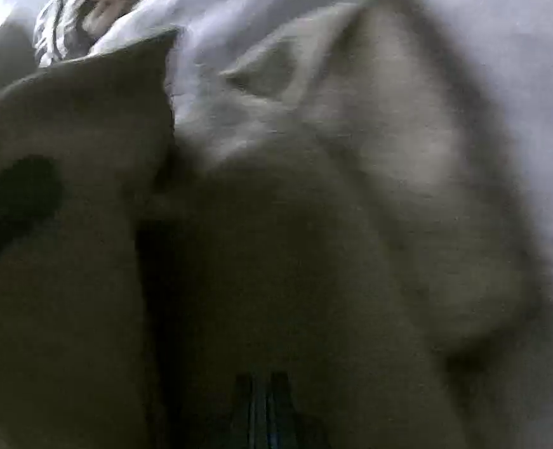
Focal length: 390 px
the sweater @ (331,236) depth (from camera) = 13.5 cm
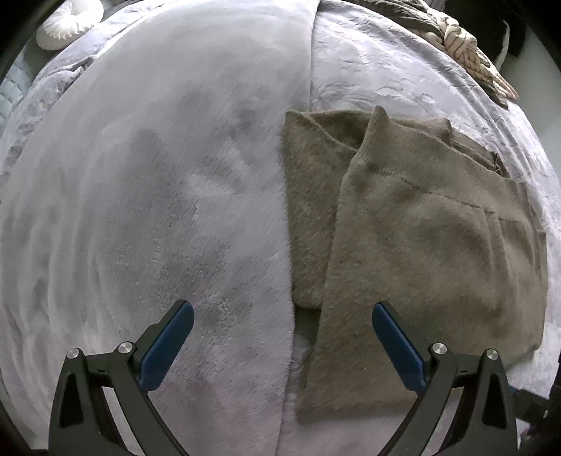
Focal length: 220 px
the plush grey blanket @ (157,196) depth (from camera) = 14.3 cm
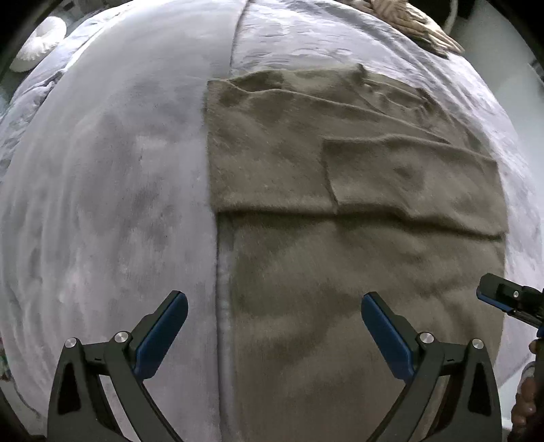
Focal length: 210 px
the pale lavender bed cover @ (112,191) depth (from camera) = 16.9 cm
